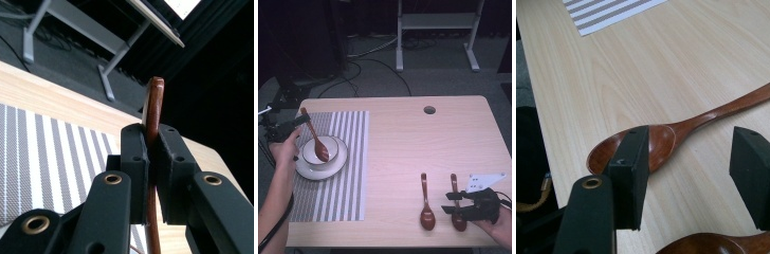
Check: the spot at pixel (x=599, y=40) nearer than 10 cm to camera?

No

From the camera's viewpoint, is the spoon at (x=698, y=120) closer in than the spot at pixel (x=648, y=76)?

Yes

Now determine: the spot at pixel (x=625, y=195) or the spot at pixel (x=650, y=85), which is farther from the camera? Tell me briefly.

Probably the spot at pixel (x=650, y=85).

